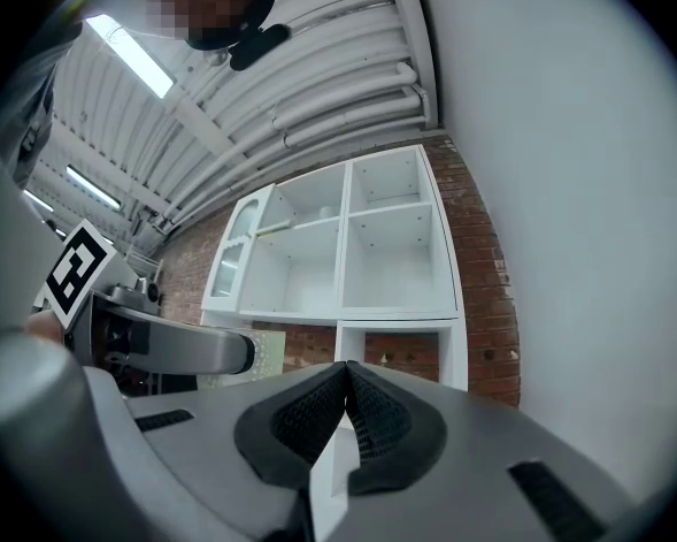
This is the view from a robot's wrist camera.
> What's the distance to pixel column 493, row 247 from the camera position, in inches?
About 23.0 inches
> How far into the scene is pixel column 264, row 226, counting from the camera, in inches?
About 29.3 inches
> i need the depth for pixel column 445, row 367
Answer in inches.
About 14.7 inches
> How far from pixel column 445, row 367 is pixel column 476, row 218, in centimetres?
About 68.6 centimetres
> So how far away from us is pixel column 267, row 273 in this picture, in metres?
About 0.732 metres
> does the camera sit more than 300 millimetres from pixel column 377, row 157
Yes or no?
Yes
